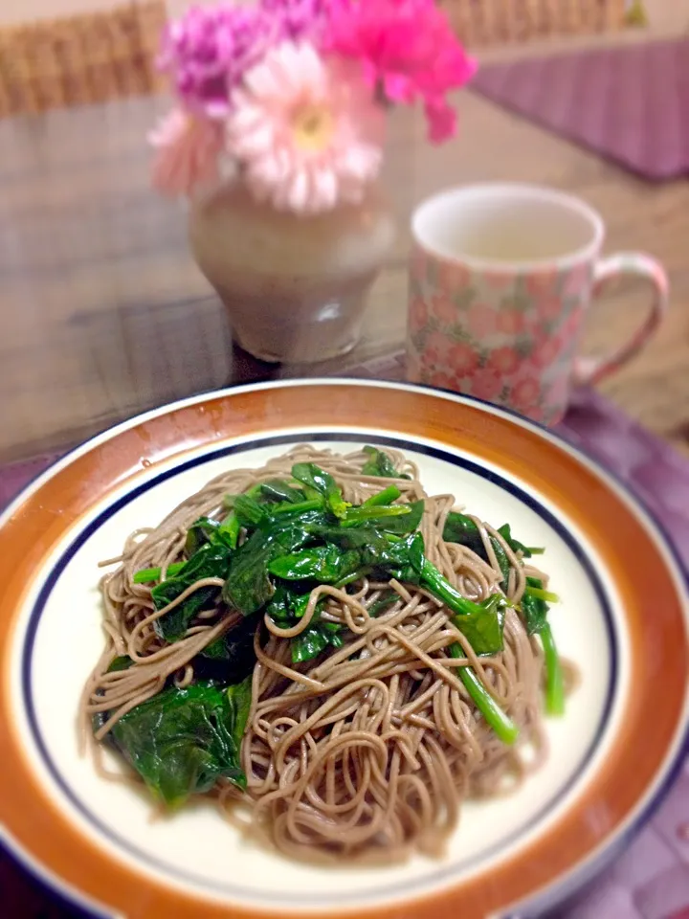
the green leaf @ (184, 741) aperture needed (meters) = 0.046
farther object (the green leaf @ (184, 741) | the mug) = mug
the pink gerbera daisy @ (306, 129) width (real) (meters) = 0.075
the mug breadth (meters) = 0.119
